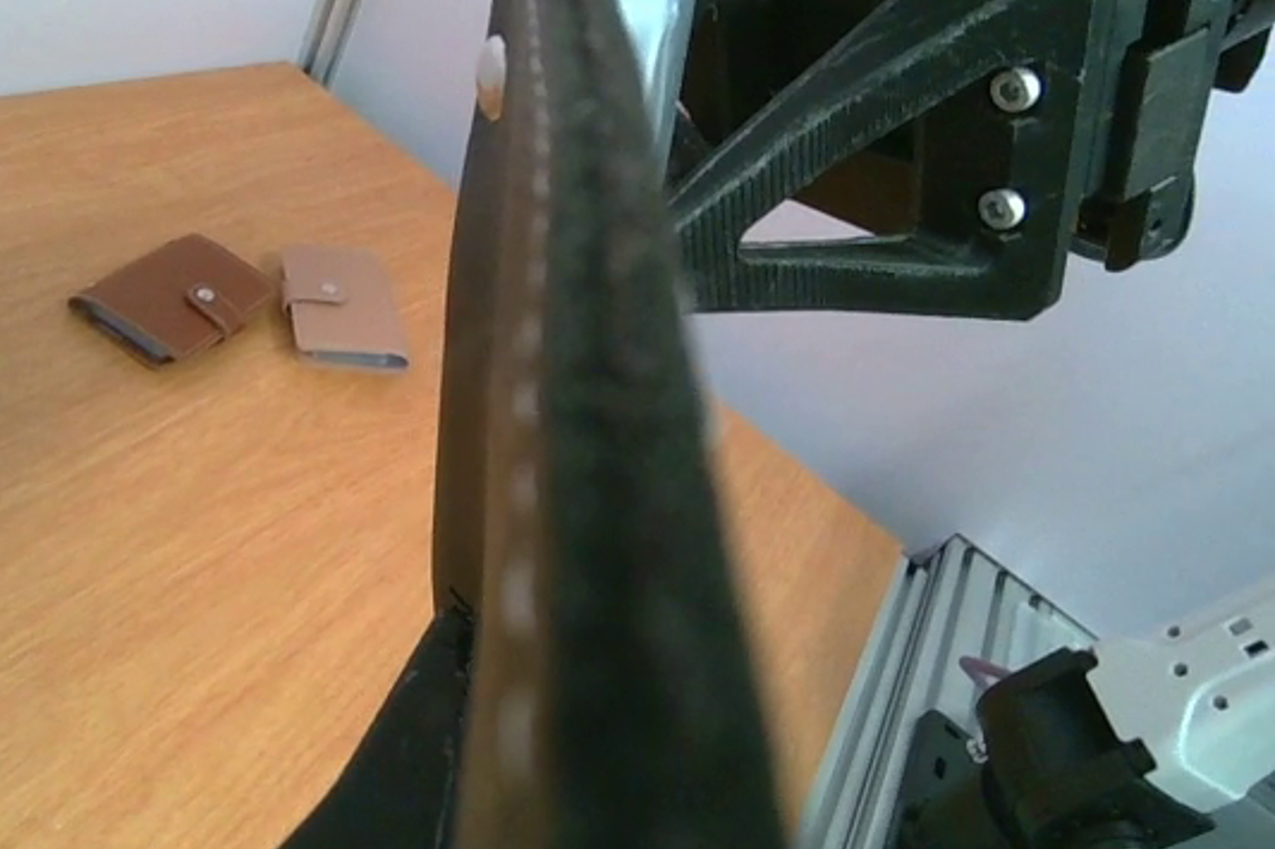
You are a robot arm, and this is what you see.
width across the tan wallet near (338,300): 8 centimetres
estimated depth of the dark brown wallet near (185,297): 57 centimetres
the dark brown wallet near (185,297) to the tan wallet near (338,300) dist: 10 centimetres
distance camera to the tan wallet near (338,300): 63 centimetres
